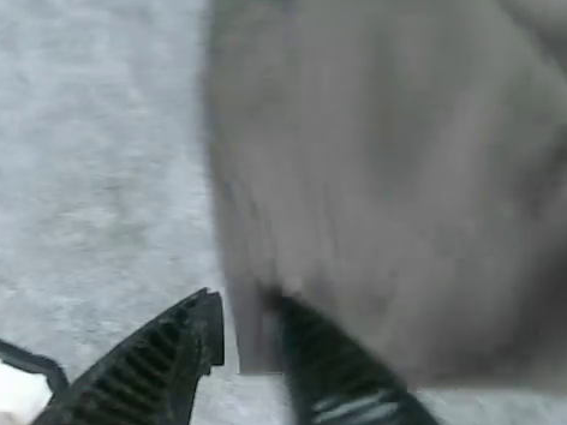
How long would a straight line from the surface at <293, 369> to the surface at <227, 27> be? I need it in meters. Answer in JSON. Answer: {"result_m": 0.074}
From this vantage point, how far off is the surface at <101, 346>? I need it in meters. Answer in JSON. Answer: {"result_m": 0.168}
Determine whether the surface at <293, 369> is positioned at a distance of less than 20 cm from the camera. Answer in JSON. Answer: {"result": true}
